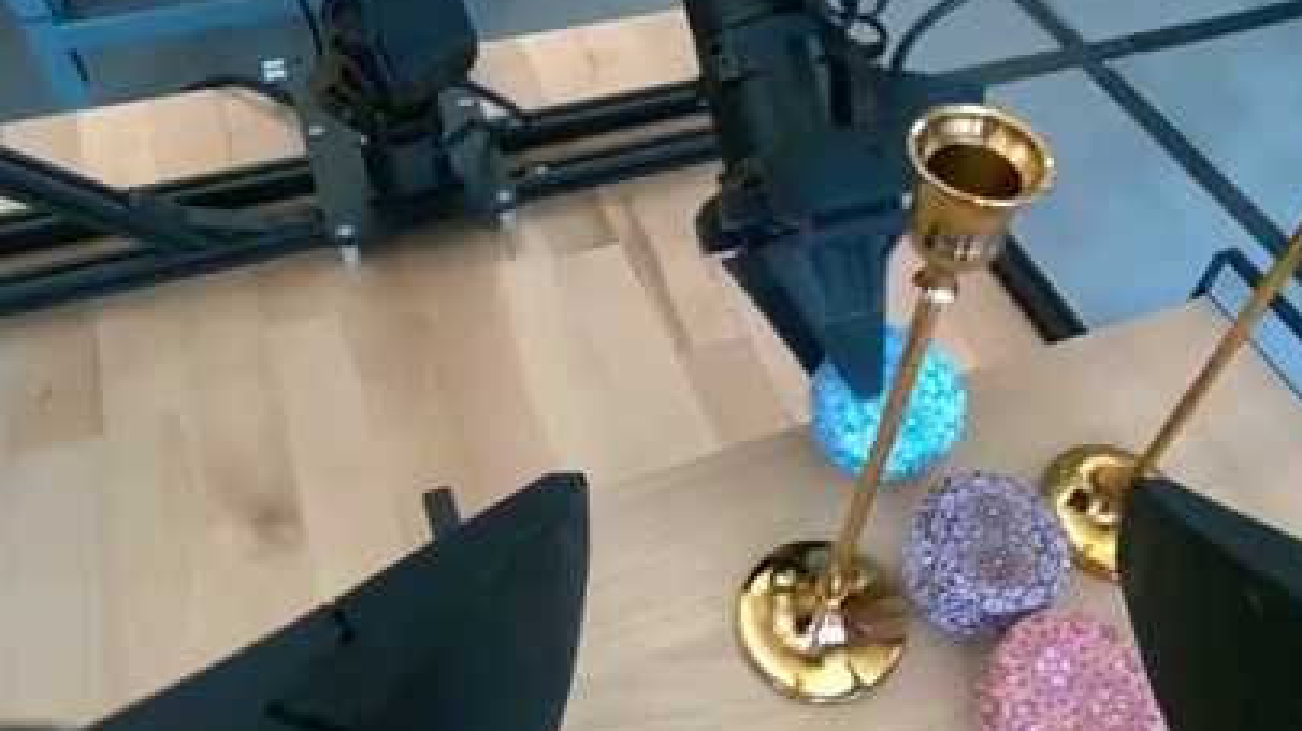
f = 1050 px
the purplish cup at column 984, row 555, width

approx. 0.062 metres

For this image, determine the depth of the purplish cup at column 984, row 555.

approx. 0.397 metres

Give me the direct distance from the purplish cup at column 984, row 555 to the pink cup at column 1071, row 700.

approx. 0.061 metres

